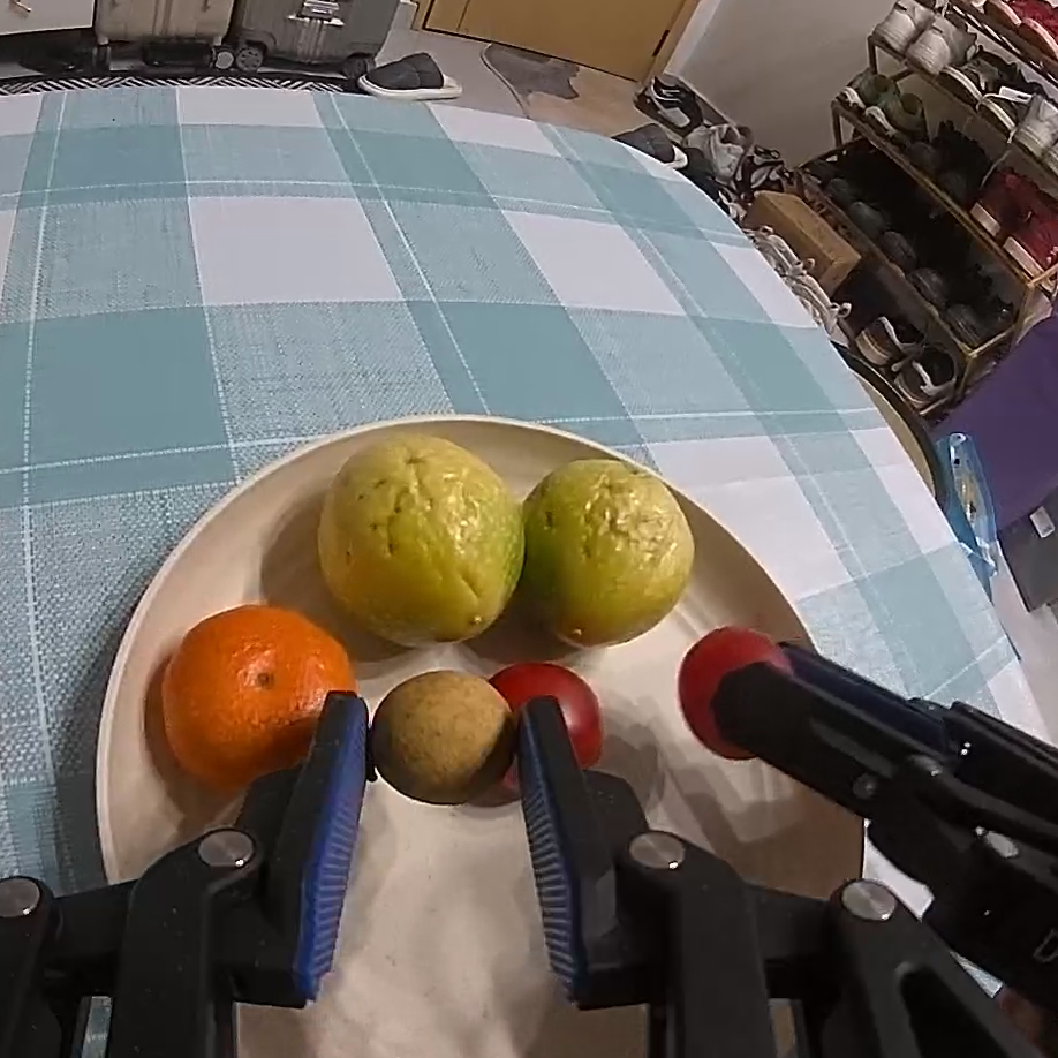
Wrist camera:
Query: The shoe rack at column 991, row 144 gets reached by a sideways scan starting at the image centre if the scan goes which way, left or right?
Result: right
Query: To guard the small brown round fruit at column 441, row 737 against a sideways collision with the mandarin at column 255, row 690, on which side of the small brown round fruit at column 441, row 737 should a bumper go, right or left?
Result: left
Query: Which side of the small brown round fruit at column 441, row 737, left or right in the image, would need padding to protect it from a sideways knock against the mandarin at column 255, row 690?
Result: left
